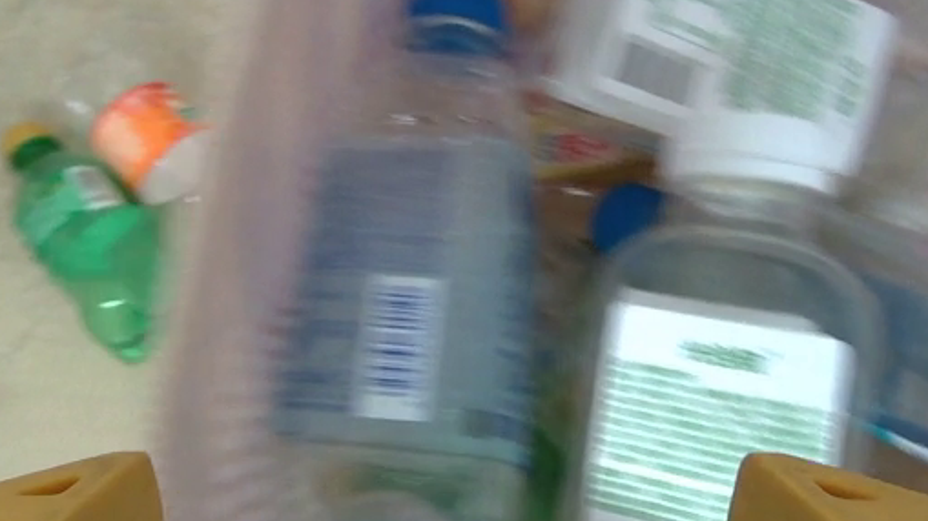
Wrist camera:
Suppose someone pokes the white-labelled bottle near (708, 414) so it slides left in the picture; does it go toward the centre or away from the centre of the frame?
toward the centre
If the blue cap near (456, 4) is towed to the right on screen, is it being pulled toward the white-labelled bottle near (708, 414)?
yes
